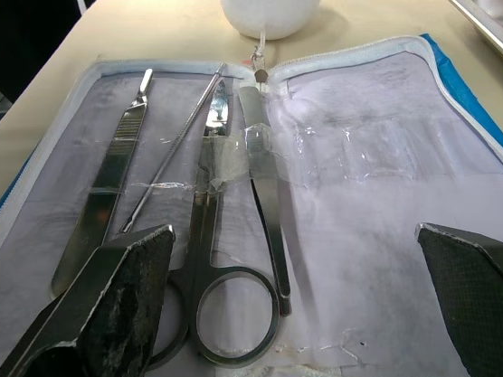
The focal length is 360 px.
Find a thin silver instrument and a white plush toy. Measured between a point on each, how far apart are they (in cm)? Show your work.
Thin silver instrument: at (90, 232), depth ≈ 10.8 cm
White plush toy: at (282, 17), depth ≈ 19.1 cm
Gap in the image plane ≈ 12.9 cm
Depth gap = 19.1 − 10.8 = 8.3 cm
Total distance = √(gap in the image plane² + depth gap²) = √(12.9² + 8.3²) = 15.3 cm
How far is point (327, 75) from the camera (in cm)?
16.8
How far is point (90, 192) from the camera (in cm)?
12.0
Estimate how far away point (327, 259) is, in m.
0.103
